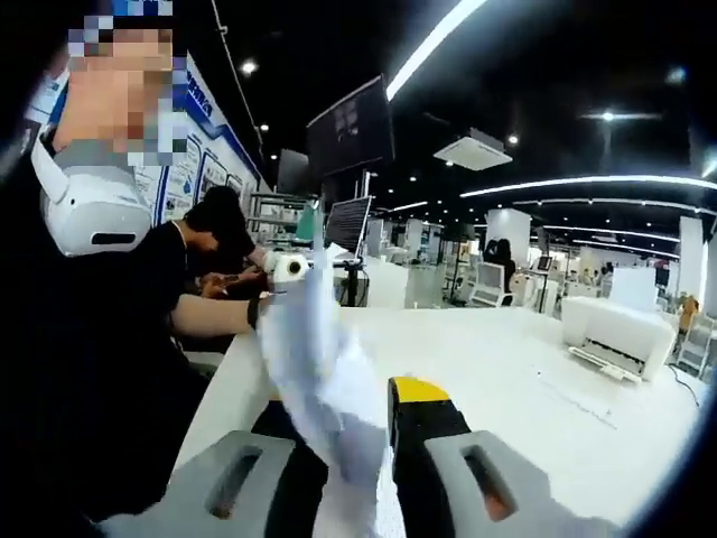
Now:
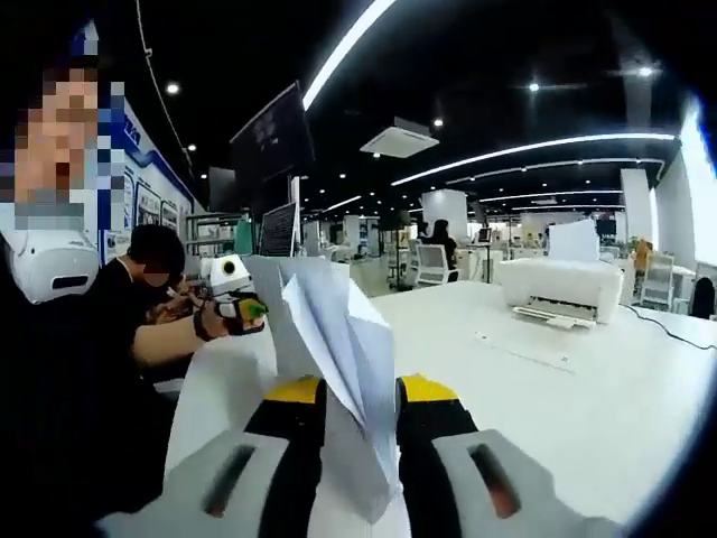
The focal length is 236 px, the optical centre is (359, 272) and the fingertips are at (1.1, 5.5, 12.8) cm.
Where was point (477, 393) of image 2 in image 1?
[521, 431]
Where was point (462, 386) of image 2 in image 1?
[502, 418]
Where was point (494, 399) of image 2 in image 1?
[538, 439]
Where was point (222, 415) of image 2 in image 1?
[243, 410]
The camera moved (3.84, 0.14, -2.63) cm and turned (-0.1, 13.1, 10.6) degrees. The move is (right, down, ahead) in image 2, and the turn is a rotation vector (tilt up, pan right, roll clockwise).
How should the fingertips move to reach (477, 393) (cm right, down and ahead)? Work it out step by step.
In image 1: (521, 431)
Lens distortion: too large to triangulate
Depth: about 27.4 cm
Right of the camera: about 16.9 cm
Down from the camera: about 17.4 cm
From the fingertips = (right, down, depth) - fingertips = (16.9, 17.4, 27.4) - (1.1, 5.5, 12.8) = (15.8, 11.9, 14.6) cm
If I closed now, would that point be between the fingertips? no
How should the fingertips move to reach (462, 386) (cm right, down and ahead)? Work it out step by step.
In image 1: (502, 418)
Lens distortion: too large to triangulate
Depth: about 30.2 cm
Right of the camera: about 15.5 cm
Down from the camera: about 17.2 cm
From the fingertips = (right, down, depth) - fingertips = (15.5, 17.2, 30.2) - (1.1, 5.5, 12.8) = (14.4, 11.7, 17.4) cm
If I closed now, would that point be between the fingertips? no
